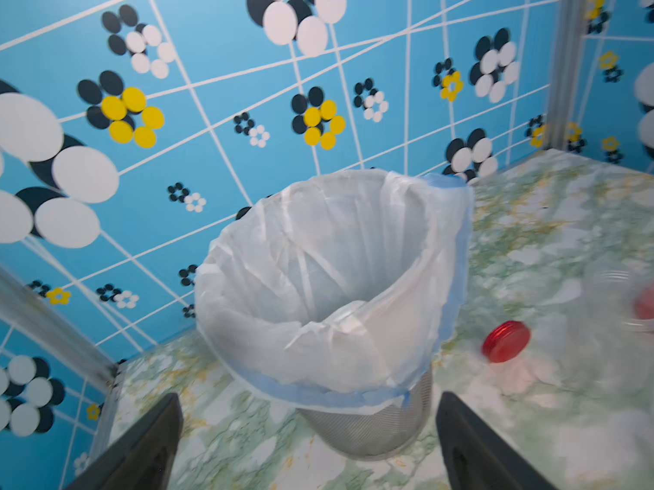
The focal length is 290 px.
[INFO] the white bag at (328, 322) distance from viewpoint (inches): 8.0
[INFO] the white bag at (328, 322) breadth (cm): 24.9
